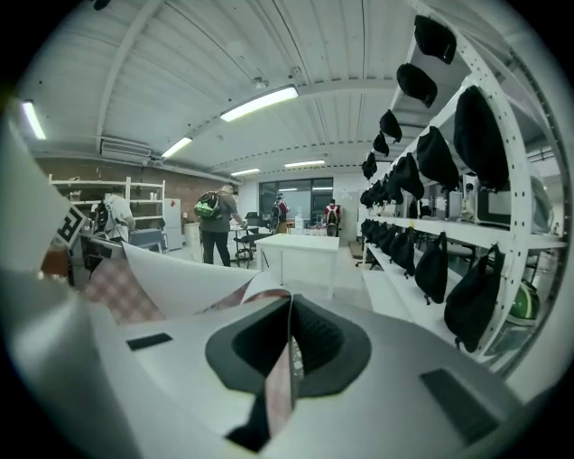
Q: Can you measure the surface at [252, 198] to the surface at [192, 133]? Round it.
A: 2.7 m
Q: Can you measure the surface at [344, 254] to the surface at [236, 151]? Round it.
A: 3.9 m
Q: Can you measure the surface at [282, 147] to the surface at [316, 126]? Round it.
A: 1.2 m
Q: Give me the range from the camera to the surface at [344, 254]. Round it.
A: 2.8 m
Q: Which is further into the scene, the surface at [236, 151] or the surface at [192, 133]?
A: The surface at [236, 151]
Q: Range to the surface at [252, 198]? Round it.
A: 4.6 m
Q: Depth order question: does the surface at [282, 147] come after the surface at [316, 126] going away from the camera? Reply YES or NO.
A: YES
